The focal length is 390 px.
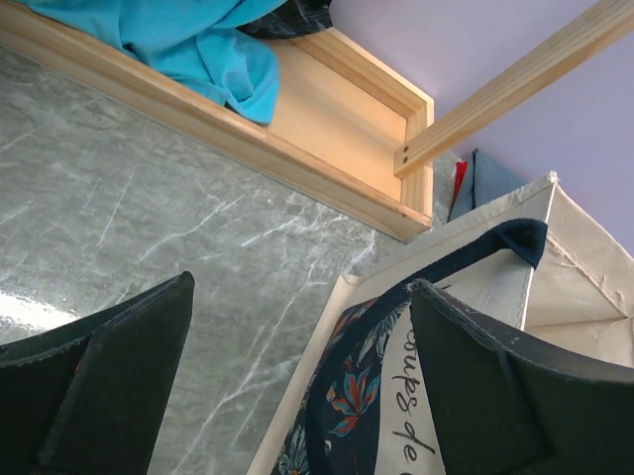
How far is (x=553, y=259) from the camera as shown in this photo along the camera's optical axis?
0.290 meters

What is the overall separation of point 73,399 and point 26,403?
0.044 ft

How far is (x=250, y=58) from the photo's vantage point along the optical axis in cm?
44.9

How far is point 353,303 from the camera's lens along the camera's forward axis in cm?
41.3

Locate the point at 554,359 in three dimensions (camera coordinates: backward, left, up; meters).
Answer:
(-0.072, -0.045, -0.023)

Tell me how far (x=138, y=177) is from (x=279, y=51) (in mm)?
273

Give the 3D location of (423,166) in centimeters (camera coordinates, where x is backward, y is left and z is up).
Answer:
(-53.4, -14.9, 10.1)

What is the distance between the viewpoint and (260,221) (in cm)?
42.5

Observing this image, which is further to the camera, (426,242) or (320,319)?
(320,319)

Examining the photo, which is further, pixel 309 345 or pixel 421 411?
pixel 309 345

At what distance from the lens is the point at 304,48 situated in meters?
0.541

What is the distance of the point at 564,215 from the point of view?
0.868 ft

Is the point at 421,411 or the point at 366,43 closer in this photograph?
the point at 421,411

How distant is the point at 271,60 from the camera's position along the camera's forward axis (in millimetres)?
466

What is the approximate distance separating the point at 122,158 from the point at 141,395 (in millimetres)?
316

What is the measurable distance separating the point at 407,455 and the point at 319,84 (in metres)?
0.473

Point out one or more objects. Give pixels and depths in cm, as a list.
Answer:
- black strap handle [466,259]: 23.6 cm
- grey marble-patterned counter [149,218]: 36.2 cm

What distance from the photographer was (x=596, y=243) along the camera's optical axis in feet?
0.904
